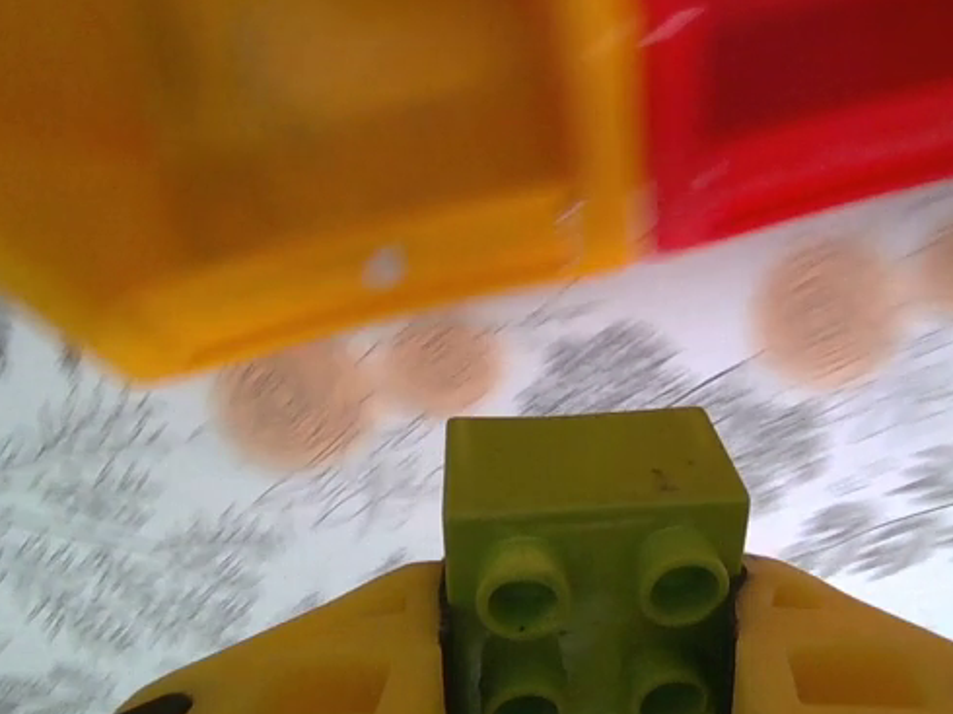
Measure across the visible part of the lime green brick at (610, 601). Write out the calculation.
True span ≈ 2.9 cm
Edge pixels: (448, 601), (730, 601)
Apparent span = 730 − 448 = 282 px
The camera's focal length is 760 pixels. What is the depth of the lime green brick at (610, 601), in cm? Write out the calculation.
Distance from the camera = focal length × true span / apparent span = 760 × 2.9 / 282 = 7.8 cm
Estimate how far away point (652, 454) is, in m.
0.084
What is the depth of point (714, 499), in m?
0.076
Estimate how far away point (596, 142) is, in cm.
14.0
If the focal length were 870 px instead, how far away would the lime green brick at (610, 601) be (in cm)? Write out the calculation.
Distance from the camera = focal length × true span / apparent span = 870 × 2.9 / 282 = 8.9 cm
